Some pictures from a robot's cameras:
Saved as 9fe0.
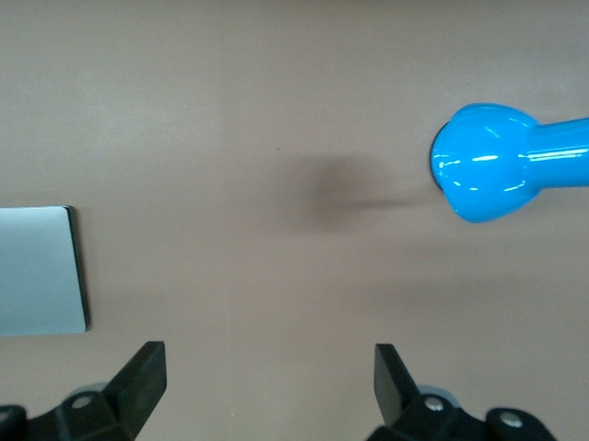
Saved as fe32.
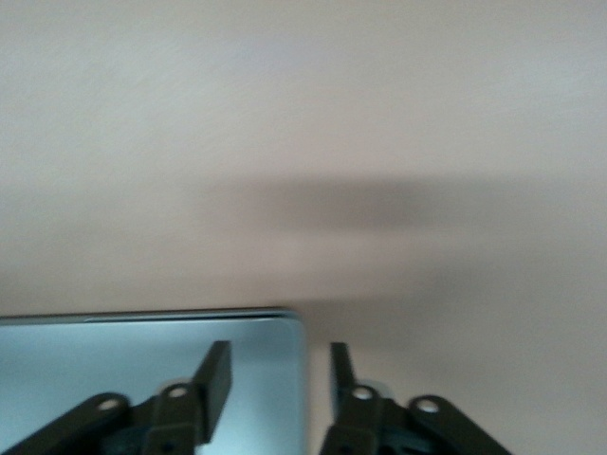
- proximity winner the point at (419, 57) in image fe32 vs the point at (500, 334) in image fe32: The point at (419, 57) in image fe32.
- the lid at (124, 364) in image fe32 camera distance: 8.7 in.
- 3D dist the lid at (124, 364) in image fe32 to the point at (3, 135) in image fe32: 5.8 in.
